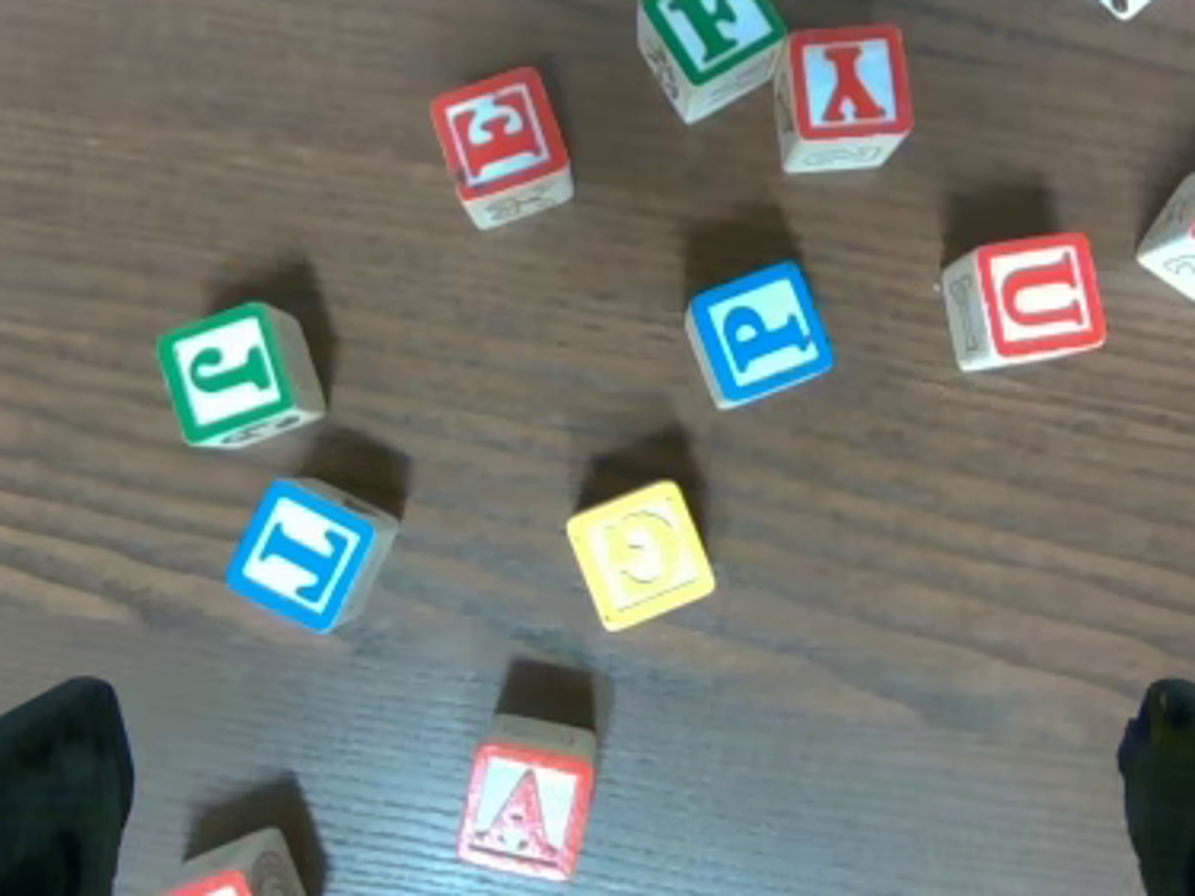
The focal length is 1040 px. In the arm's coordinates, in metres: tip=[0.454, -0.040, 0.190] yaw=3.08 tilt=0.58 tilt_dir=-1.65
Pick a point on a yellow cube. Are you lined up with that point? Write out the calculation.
Yellow cube: pixel (632, 534)
Going straight down, the gripper lands at: (601, 588)
Error right in the picture ≈ 0.007 m
Error up in the picture ≈ 0.013 m
Picture right, in the arm's axes = (cos(yaw), sin(yaw)) = (cos(3.08), sin(3.08)) = (-0.998, 0.062)
Picture up, in the arm's axes = (-sin(yaw), cos(yaw)) = (-0.062, -0.998)
Move = error right × picture right + error up × picture up = 0.007 × (-0.998, 0.062) + 0.013 × (-0.062, -0.998) = (-0.008, -0.013) m
New position = tip + move = (0.454, -0.040) + (-0.008, -0.013) = (0.446, -0.053) m
Length of the move = √((-0.008)² + (-0.013)²) = 0.015 m
Lined up (within 0.02 m)? 0.015 < 0.02, so yes
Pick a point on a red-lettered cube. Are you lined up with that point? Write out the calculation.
Red-lettered cube: pixel (492, 119)
Going straight down, the gripper lands at: (601, 588)
Error right in the picture ≈ -0.030 m
Error up in the picture ≈ 0.120 m
Picture right, in the arm's axes = (cos(yaw), sin(yaw)) = (cos(3.08), sin(3.08)) = (-0.998, 0.062)
Picture up, in the arm's axes = (-sin(yaw), cos(yaw)) = (-0.062, -0.998)
Move = error right × picture right + error up × picture up = -0.030 × (-0.998, 0.062) + 0.120 × (-0.062, -0.998) = (0.022, -0.122) m
New position = tip + move = (0.454, -0.040) + (0.022, -0.122) = (0.476, -0.162) m
Length of the move = √(0.022² + (-0.122)²) = 0.124 m
Lined up (within 0.02 m)? 0.124 ≥ 0.02, so no
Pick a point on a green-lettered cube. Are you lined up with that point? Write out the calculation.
Green-lettered cube: pixel (237, 355)
Going straight down, the gripper lands at: (601, 588)
Error right in the picture ≈ -0.095 m
Error up in the picture ≈ 0.057 m
Picture right, in the arm's axes = (cos(yaw), sin(yaw)) = (cos(3.08), sin(3.08)) = (-0.998, 0.062)
Picture up, in the arm's axes = (-sin(yaw), cos(yaw)) = (-0.062, -0.998)
Move = error right × picture right + error up × picture up = -0.095 × (-0.998, 0.062) + 0.057 × (-0.062, -0.998) = (0.091, -0.063) m
New position = tip + move = (0.454, -0.040) + (0.091, -0.063) = (0.545, -0.103) m
Length of the move = √(0.091² + (-0.063)²) = 0.111 m
Lined up (within 0.02 m)? 0.111 ≥ 0.02, so no
